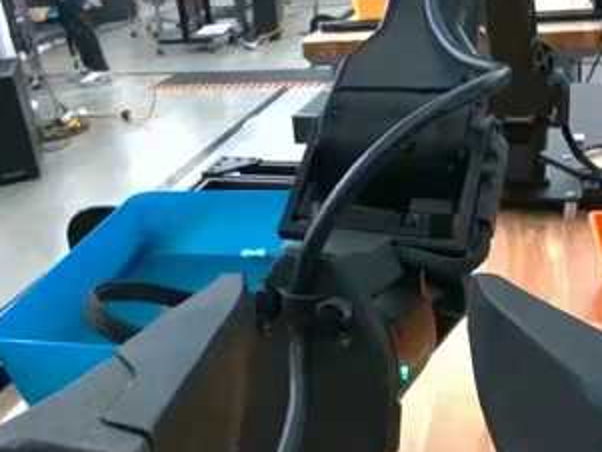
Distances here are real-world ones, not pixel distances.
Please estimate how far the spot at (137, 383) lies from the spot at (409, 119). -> approx. 18.6 cm
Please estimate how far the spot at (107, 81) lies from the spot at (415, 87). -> approx. 508.4 cm
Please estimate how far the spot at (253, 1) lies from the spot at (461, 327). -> approx. 528.6 cm
